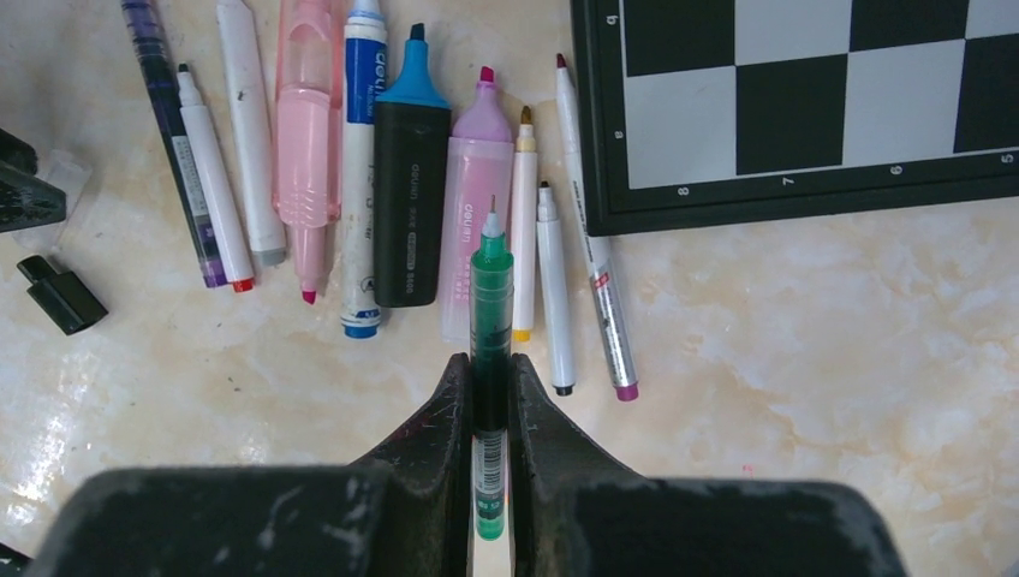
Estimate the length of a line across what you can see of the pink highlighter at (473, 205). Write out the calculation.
Actual size ≈ 2.3 cm
Edges: (445, 204), (508, 208)
Size in the image = √((508 − 445)² + (208 − 204)²) = 63 px
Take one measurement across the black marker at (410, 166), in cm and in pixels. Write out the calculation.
Actual size ≈ 2.5 cm
Edges: (374, 166), (445, 166)
Size in the image = 445 − 374 = 71 px
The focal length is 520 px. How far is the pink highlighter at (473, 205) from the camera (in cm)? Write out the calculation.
Depth = focal length × actual size / size in the image = 520 × 2.3 / 63 = 19.0 cm
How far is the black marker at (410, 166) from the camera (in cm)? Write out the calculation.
Depth = focal length × actual size / size in the image = 520 × 2.5 / 71 = 18.3 cm
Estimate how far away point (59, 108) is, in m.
0.199
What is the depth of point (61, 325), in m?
0.207
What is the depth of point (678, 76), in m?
0.169
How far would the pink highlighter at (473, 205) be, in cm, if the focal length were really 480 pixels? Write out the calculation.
Depth = focal length × actual size / size in the image = 480 × 2.3 / 63 = 17.5 cm
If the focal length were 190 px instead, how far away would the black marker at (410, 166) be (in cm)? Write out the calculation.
Depth = focal length × actual size / size in the image = 190 × 2.5 / 71 = 6.7 cm
